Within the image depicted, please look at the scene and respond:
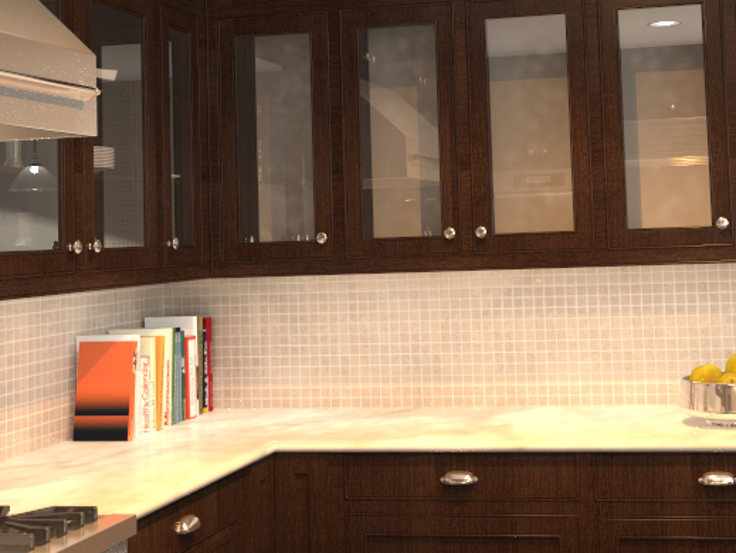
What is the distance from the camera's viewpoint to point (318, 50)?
12.2 feet

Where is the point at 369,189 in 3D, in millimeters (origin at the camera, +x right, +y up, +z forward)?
(5, 258, 3706)

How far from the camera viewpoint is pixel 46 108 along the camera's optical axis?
243cm

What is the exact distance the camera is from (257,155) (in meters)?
3.80

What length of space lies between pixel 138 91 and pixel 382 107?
2.32 feet

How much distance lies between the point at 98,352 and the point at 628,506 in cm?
153

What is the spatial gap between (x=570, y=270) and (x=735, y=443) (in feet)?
2.93

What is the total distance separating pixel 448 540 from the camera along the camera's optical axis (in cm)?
337

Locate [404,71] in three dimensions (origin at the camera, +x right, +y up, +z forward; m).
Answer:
(0.11, 0.60, 3.66)

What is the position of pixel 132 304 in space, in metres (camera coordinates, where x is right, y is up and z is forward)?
(-0.73, -0.08, 4.03)

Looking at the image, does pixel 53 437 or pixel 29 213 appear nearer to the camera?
pixel 29 213

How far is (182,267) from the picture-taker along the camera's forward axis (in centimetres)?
368

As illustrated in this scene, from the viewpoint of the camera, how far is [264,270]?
12.5 feet

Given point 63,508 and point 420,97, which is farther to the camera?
point 420,97

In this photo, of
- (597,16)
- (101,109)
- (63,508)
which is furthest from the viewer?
(597,16)

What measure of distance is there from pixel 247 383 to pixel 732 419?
1621 mm

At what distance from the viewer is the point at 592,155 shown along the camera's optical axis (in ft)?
11.5

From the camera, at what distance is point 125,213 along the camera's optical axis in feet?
11.1

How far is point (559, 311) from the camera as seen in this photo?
3852 millimetres

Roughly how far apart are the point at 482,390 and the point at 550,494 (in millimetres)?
700

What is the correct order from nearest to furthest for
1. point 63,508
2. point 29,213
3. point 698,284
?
point 63,508
point 29,213
point 698,284

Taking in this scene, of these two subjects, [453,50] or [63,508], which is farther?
[453,50]

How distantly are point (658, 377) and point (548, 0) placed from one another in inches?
46.6
